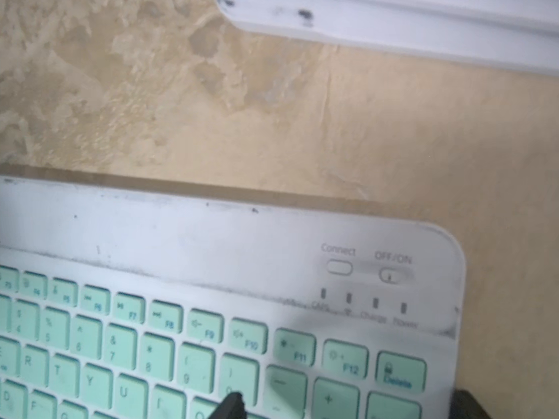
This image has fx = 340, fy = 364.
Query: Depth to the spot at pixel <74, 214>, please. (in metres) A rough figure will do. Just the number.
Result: 0.16
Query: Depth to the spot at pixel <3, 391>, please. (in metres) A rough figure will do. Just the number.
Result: 0.17
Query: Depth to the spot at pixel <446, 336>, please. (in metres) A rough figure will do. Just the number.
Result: 0.09
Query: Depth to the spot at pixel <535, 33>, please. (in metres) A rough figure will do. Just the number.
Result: 0.08
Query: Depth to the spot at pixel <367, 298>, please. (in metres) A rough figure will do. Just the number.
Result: 0.10
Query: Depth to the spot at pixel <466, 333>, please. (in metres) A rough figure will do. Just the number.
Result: 0.09
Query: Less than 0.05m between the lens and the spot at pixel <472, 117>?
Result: no
